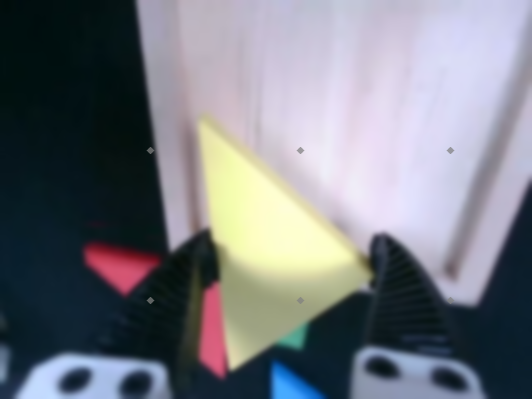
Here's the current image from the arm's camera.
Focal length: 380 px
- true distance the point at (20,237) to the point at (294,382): 153 millimeters.
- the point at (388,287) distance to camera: 99 millimeters.
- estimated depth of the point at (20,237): 174 millimeters.
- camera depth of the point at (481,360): 181 millimeters.
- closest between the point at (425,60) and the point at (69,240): The point at (425,60).
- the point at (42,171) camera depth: 155 millimeters.
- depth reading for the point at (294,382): 201 millimeters.
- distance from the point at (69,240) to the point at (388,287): 141 millimeters.
